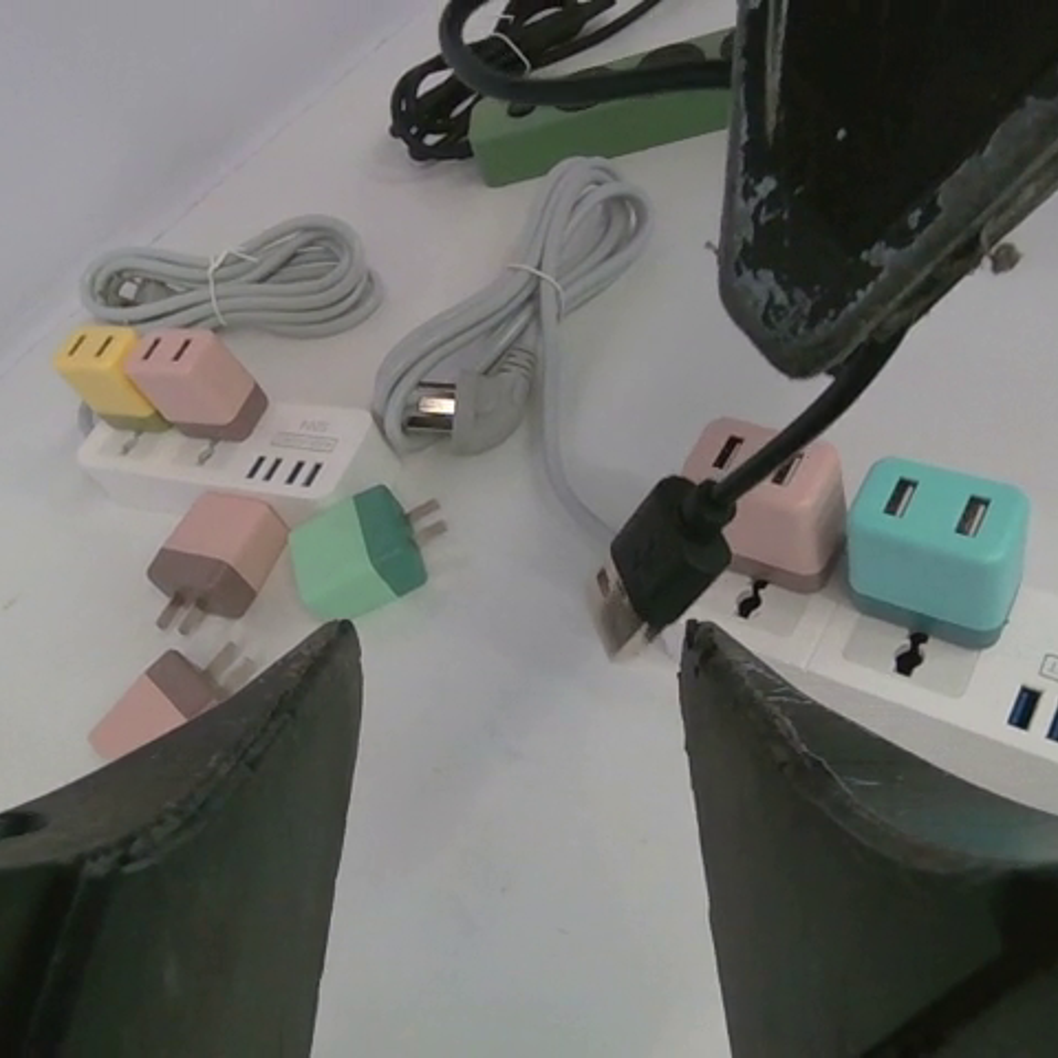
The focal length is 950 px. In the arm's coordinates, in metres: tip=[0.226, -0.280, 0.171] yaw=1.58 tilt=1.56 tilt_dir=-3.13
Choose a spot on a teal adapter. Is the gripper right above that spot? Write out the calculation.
Teal adapter: pixel (935, 519)
Going straight down, the gripper lands at: (699, 936)
Error right in the picture ≈ 0.082 m
Error up in the picture ≈ 0.072 m
Picture right, in the arm's axes = (cos(yaw), sin(yaw)) = (cos(1.58), sin(1.58)) = (-0.009, 1.000)
Picture up, in the arm's axes = (-sin(yaw), cos(yaw)) = (-1.000, -0.009)
Move = error right × picture right + error up × picture up = 0.082 × (-0.009, 1.000) + 0.072 × (-1.000, -0.009) = (-0.073, 0.081) m
Target = tip + move = (0.226, -0.280) + (-0.073, 0.081) = (0.153, -0.199) m
Length of the move = √((-0.073)² + 0.081²) = 0.109 m
Lined up (within 0.02 m)? 0.109 ≥ 0.02, so no
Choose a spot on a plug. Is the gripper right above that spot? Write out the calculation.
Plug: pixel (358, 567)
Going straight down, the gripper lands at: (699, 936)
Error right in the picture ≈ -0.109 m
Error up in the picture ≈ 0.135 m
Picture right, in the arm's axes = (cos(yaw), sin(yaw)) = (cos(1.58), sin(1.58)) = (-0.009, 1.000)
Picture up, in the arm's axes = (-sin(yaw), cos(yaw)) = (-1.000, -0.009)
Move = error right × picture right + error up × picture up = -0.109 × (-0.009, 1.000) + 0.135 × (-1.000, -0.009) = (-0.134, -0.110) m
Target = tip + move = (0.226, -0.280) + (-0.134, -0.110) = (0.092, -0.390) m
Length of the move = √((-0.134)² + (-0.110)²) = 0.173 m
Lined up (within 0.02 m)? 0.173 ≥ 0.02, so no
